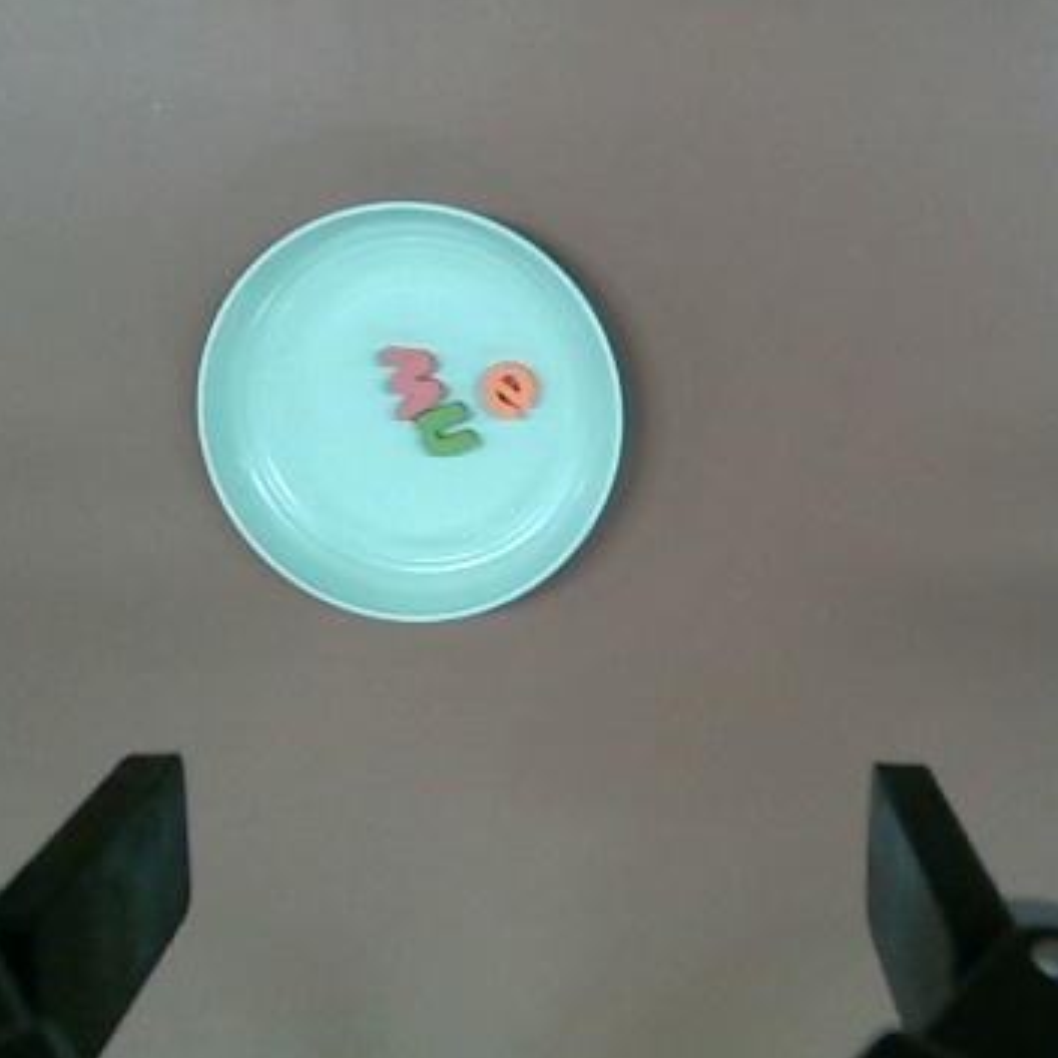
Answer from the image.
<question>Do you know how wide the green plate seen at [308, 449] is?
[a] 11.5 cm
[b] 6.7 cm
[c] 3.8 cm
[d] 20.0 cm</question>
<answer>d</answer>
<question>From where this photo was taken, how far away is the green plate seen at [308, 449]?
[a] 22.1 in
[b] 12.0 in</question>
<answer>a</answer>
